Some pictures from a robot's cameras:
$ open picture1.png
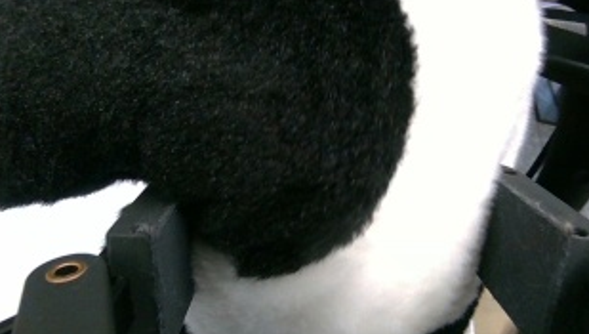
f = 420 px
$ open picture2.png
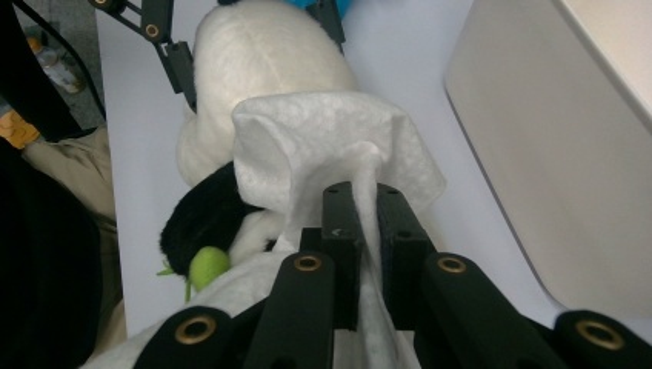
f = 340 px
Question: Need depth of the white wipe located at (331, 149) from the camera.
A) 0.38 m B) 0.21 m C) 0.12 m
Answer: C) 0.12 m

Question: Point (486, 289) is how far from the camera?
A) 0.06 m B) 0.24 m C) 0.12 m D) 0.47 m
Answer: A) 0.06 m

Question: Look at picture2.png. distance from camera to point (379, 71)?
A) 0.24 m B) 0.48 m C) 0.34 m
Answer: C) 0.34 m

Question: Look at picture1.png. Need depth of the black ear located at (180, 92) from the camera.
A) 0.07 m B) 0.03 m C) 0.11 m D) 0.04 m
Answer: A) 0.07 m

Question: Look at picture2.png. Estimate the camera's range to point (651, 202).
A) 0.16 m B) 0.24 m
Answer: A) 0.16 m

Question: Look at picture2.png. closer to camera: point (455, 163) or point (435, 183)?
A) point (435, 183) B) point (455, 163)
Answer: A) point (435, 183)

